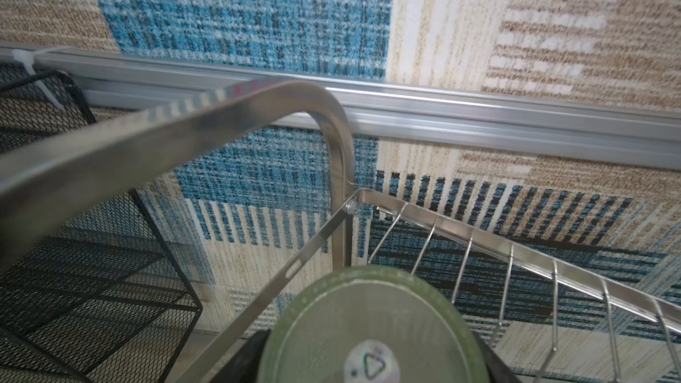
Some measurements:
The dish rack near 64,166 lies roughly 9.2 centimeters from the fingertips.
